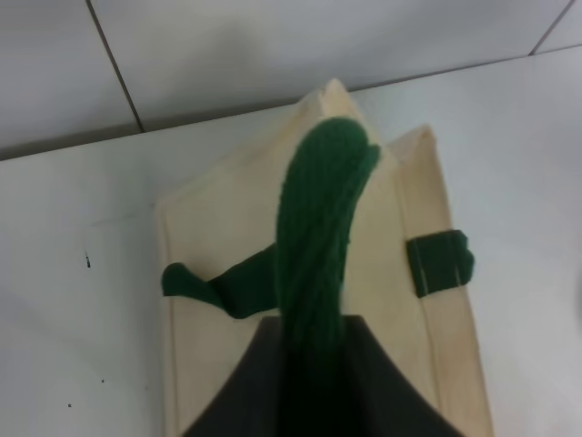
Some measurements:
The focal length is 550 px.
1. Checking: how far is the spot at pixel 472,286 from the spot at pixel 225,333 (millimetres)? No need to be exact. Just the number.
227
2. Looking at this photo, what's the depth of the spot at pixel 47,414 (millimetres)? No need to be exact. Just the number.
466
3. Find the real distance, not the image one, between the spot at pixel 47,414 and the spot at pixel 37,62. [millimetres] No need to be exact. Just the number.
290
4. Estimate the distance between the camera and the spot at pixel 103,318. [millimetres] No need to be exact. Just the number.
491
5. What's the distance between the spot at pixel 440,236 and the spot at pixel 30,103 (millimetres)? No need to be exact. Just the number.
389
